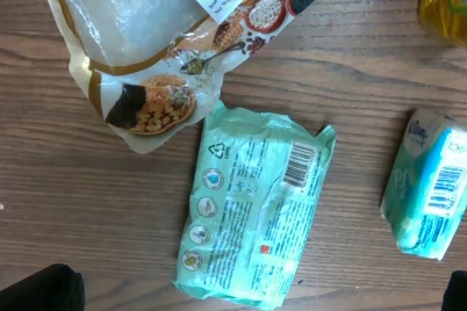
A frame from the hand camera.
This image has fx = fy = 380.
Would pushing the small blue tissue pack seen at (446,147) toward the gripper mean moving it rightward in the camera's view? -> No.
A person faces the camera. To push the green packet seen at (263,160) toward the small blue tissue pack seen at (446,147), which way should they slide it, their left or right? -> Left.
